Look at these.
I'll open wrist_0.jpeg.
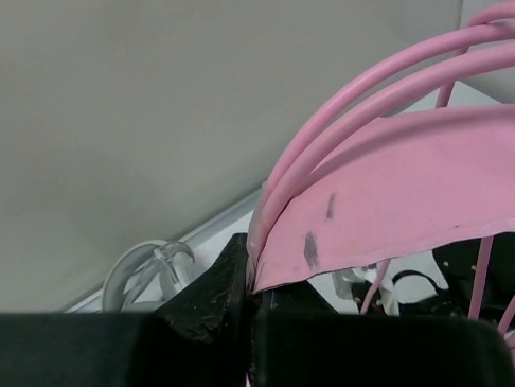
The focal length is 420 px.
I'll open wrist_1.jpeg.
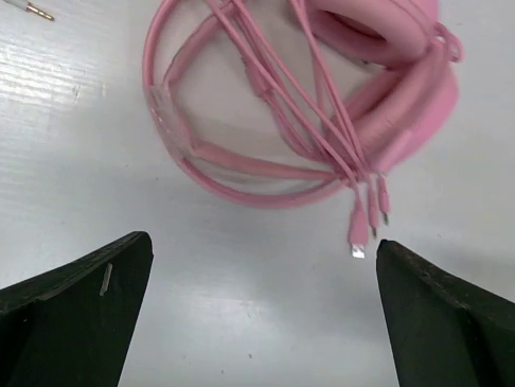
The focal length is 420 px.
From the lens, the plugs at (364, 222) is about 0.39 metres away.
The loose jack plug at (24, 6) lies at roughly 0.27 metres from the camera.
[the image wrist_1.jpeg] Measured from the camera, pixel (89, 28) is 0.28 metres away.
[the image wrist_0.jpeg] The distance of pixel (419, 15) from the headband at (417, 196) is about 0.81 metres.
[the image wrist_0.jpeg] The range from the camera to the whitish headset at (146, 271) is 0.70 metres.
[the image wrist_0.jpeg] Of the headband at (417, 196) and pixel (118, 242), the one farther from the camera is pixel (118, 242).
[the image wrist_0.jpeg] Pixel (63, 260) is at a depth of 0.73 metres.
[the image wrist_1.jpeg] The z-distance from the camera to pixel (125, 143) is 0.30 metres.
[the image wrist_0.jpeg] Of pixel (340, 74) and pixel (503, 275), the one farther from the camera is pixel (340, 74).
